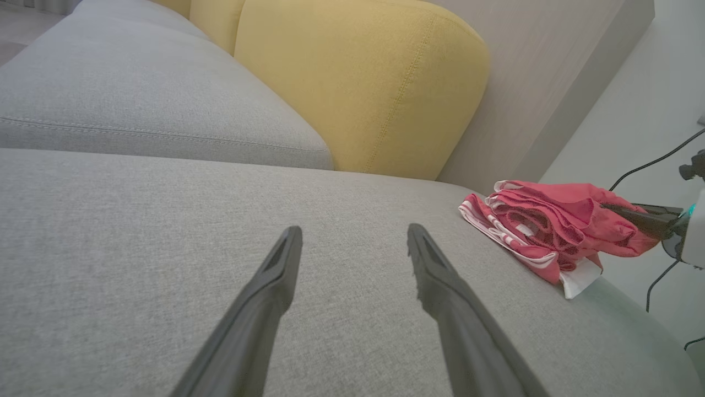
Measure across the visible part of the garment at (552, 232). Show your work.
Actual size ≈ 12.6 cm
Edges: (527, 265), (589, 184)
Apparent size = √((589 - 527)² + (265 - 184)²) = 102 px
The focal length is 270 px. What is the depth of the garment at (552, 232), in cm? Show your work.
Depth = focal length × actual size / apparent size = 270 × 12.6 / 102 = 33.4 cm
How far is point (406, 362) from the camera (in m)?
0.157
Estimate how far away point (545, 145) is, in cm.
68.3
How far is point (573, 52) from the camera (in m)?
0.557
